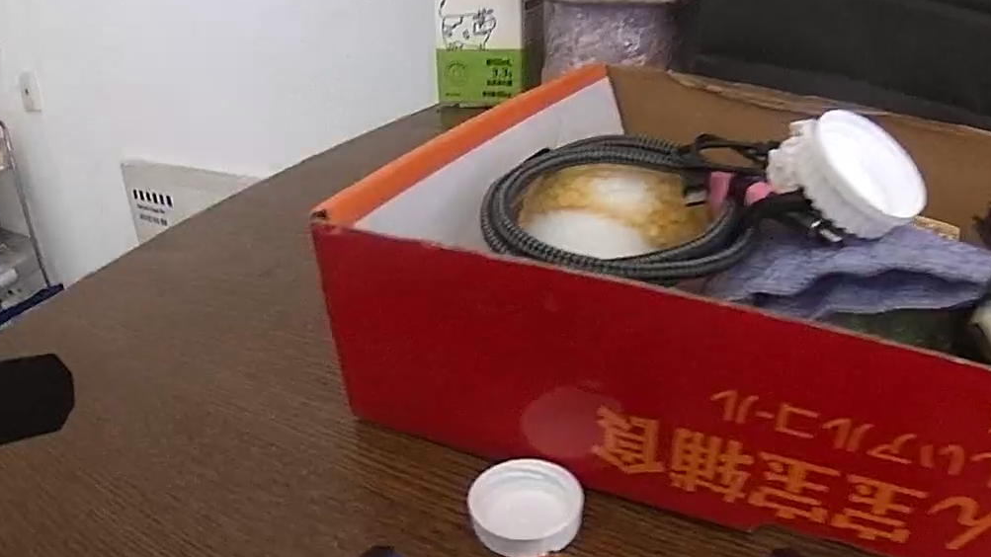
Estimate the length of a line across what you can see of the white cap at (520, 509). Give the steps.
Real span: about 3.0 cm
Edges: (468, 509), (582, 509)
Span in the image = 582 - 468 = 114 px
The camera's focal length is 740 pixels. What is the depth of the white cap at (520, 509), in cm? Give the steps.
Distance = focal length * real span / span in the image = 740 * 3.0 / 114 = 19.5 cm
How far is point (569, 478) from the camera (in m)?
0.20
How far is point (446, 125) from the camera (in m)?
0.51
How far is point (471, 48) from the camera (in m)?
0.53
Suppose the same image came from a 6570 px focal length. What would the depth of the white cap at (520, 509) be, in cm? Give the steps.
Distance = focal length * real span / span in the image = 6570 * 3.0 / 114 = 172.9 cm
